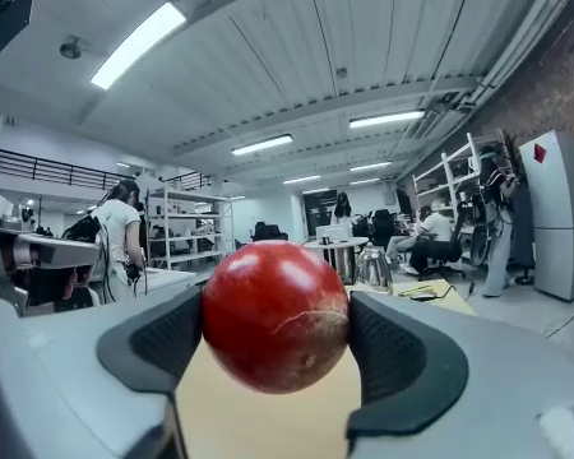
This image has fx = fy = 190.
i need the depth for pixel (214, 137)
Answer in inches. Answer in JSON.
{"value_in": 121.9}
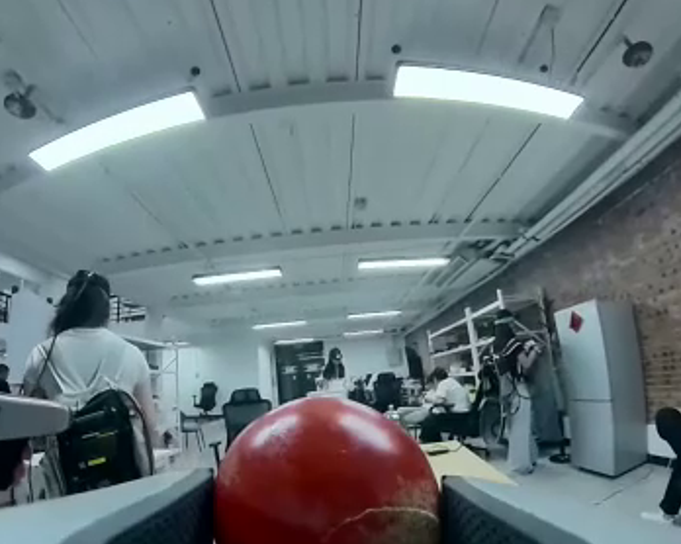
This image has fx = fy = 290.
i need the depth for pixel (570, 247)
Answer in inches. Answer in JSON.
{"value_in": 116.9}
